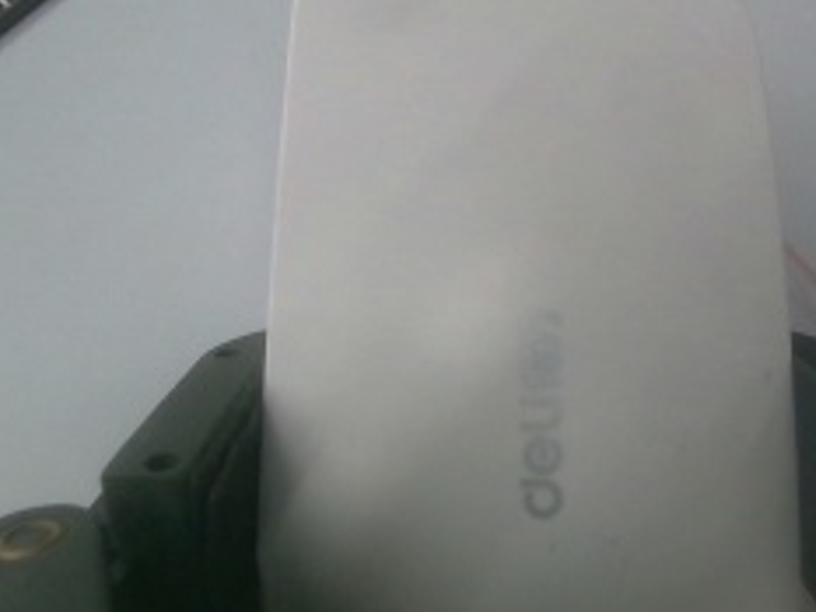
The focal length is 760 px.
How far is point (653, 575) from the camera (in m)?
0.082
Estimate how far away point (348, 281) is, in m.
0.084
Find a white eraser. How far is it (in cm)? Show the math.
Pixel: (534, 519)
Edge pixels: (271, 340), (786, 340)
Size in the image = 786 - 271 = 515 px
Actual size ≈ 5.8 cm
Distance = focal length · actual size / size in the image = 760 · 5.8 / 515 = 8.6 cm
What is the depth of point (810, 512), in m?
0.085
